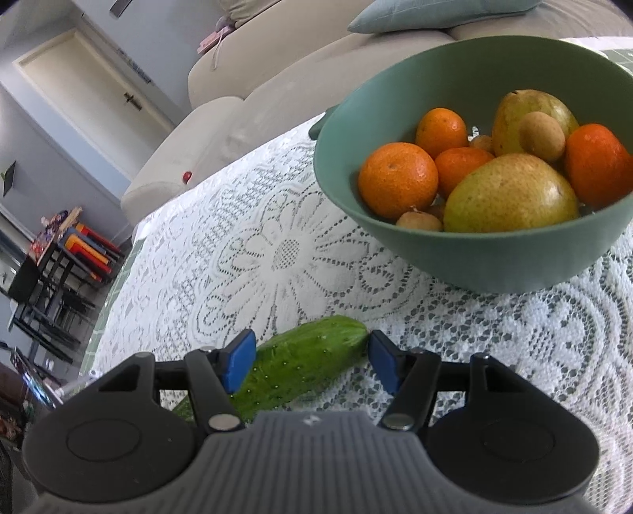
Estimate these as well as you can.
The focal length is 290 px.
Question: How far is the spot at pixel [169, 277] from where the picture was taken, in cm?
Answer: 38.7 centimeters

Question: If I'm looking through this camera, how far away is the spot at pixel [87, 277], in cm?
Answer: 276.1 centimeters

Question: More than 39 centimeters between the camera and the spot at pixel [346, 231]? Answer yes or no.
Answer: No

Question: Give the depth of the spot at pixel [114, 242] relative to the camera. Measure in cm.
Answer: 238.7 centimeters

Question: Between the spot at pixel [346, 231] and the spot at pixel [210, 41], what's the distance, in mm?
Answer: 1333 millimeters

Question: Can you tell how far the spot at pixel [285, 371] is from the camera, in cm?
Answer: 12.9 centimeters

